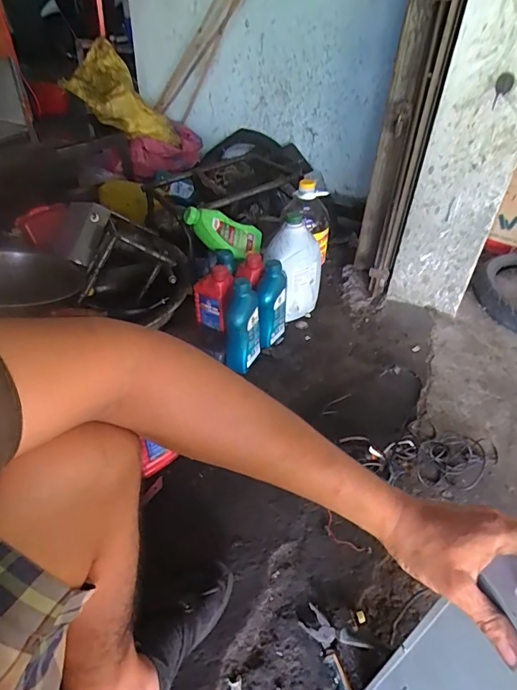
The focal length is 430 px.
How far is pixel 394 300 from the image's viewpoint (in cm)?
137.1

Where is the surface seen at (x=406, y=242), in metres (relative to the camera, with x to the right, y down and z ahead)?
(0.431, -0.299, 1.262)

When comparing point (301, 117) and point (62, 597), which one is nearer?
point (62, 597)

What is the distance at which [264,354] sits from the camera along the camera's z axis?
1188 millimetres

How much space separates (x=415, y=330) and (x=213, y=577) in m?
0.870

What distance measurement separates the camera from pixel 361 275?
1489 millimetres

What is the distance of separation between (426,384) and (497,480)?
26.6 cm

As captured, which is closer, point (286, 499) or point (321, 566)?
point (321, 566)

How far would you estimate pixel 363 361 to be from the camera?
1157 millimetres

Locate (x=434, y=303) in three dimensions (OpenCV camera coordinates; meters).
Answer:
(0.538, -0.126, 1.321)

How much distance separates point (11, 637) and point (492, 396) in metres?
1.102

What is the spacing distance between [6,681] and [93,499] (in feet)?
0.388

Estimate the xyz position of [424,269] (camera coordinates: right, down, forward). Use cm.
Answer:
(49.1, -22.3, 128.4)

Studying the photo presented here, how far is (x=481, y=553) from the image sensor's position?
34.8 cm

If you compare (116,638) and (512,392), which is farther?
(512,392)

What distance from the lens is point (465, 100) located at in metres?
1.004

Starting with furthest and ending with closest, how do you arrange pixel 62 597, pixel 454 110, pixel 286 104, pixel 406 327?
pixel 286 104, pixel 406 327, pixel 454 110, pixel 62 597

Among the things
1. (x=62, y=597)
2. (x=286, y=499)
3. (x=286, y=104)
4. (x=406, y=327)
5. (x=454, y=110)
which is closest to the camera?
(x=62, y=597)

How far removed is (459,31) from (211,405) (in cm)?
105.2

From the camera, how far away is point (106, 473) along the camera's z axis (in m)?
0.310

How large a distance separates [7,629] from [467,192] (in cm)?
123.0

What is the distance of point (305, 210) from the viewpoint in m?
1.280

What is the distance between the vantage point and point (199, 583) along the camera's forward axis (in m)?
0.678
